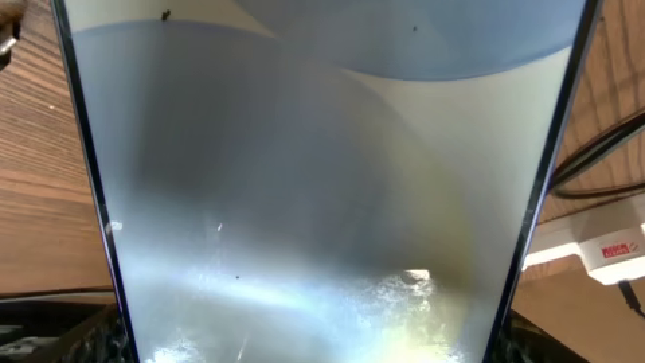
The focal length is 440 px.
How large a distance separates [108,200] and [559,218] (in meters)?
0.395

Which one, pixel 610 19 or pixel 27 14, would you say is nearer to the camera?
pixel 27 14

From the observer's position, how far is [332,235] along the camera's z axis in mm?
76

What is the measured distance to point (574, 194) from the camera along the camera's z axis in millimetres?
324

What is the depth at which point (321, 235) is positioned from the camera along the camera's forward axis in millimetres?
76

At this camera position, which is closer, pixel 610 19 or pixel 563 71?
pixel 563 71

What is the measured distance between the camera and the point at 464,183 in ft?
0.233

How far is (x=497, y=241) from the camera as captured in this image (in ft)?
0.248

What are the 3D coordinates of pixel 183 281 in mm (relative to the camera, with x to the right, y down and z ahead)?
(-26, 19, 81)

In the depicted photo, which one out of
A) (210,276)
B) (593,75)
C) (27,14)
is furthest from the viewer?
(593,75)

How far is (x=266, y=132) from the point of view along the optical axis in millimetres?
69

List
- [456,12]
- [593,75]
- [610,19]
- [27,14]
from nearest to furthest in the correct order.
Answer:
[456,12] → [27,14] → [610,19] → [593,75]

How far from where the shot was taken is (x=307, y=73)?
0.065 metres

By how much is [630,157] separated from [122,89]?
310mm

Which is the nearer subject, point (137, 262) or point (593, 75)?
point (137, 262)

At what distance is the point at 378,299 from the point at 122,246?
0.156ft

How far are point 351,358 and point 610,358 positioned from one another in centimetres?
74.8

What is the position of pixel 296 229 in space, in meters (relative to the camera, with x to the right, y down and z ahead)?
(-0.005, 0.008, 0.076)

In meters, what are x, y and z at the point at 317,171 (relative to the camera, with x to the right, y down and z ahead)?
(-0.001, -0.002, 0.071)

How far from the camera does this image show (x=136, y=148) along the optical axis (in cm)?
7.1

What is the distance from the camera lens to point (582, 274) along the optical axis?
0.710 meters
